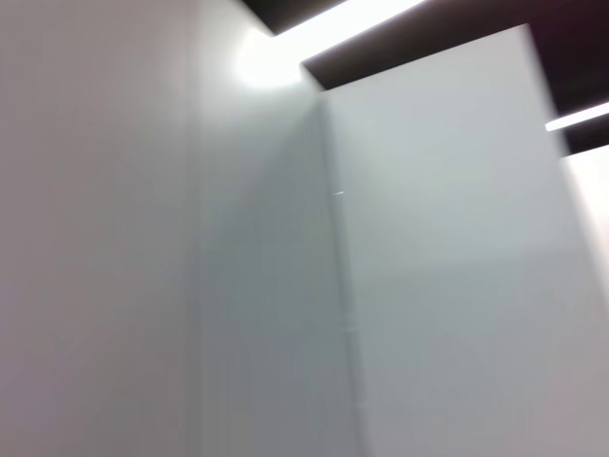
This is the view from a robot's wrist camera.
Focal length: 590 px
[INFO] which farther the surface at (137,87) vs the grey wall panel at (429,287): The grey wall panel at (429,287).
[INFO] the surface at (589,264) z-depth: 86.4 cm.
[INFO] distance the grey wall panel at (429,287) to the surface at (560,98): 221.1 cm.
